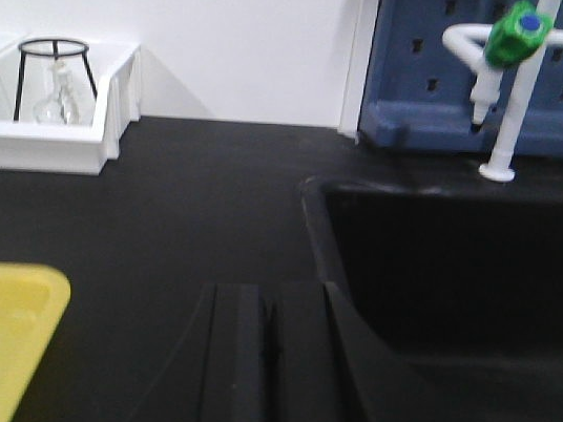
In camera coordinates, the black sink at (456, 261) has a depth of 70.0 cm.
In camera coordinates, the green-knobbed tap at (509, 62) has a depth of 45.2 cm.
In camera coordinates, the point at (212, 356) has a depth of 9.2 cm.
In camera coordinates, the point at (14, 388) has a depth of 31.0 cm.
In camera coordinates, the point at (426, 378) has a depth of 71.3 cm.
In camera coordinates, the point at (28, 373) has a depth of 32.2 cm.
Between the point at (438, 266) and the point at (30, 260), the one more in the foreground is the point at (30, 260).
The range from the camera to the point at (250, 319) is 10.2 cm.
